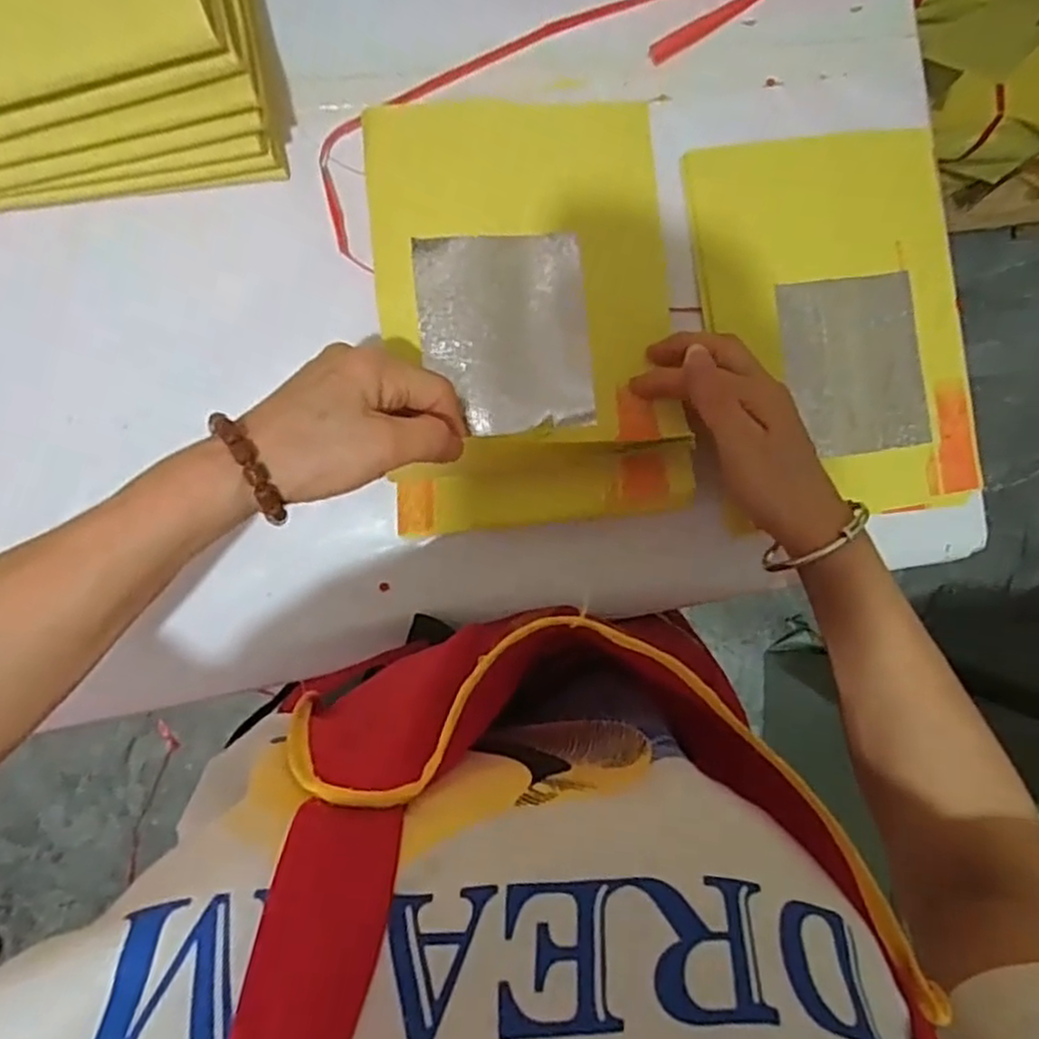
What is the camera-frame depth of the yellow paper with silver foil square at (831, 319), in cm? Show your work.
Edges: (823, 134), (876, 512)
Actual size across the line of sight ≈ 23.2 cm
Apparent size = √((876 − 823)² + (512 − 134)²) = 382 px
Focal length ≈ 720 px
Distance = focal length × actual size / apparent size = 720 × 23.2 / 382 = 43.7 cm
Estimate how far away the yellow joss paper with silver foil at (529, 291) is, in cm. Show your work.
Edges: (501, 100), (542, 524)
Actual size across the line of sight ≈ 22.7 cm
Apparent size = √((542 − 501)² + (524 − 100)²) = 426 px
Distance = focal length × actual size / apparent size = 720 × 22.7 / 426 = 38.4 cm
